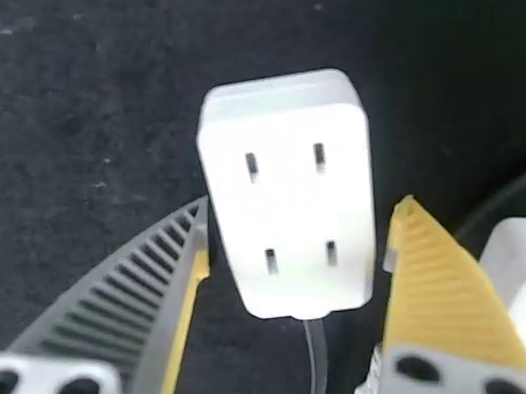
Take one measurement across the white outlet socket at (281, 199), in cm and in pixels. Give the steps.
Actual size ~ 2.7 cm
Edge pixels: (215, 210), (371, 186)
Apparent size = sqrt((371 - 215)**2 + (210 - 186)**2) = 158 px
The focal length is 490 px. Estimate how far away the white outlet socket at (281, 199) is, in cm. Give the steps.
Distance from the camera = focal length * actual size / apparent size = 490 * 2.7 / 158 = 8.4 cm
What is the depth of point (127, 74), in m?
0.091
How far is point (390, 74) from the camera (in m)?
0.090
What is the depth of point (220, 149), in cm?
8.0
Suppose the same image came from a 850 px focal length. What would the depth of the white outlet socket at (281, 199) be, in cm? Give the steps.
Distance from the camera = focal length * actual size / apparent size = 850 * 2.7 / 158 = 14.5 cm
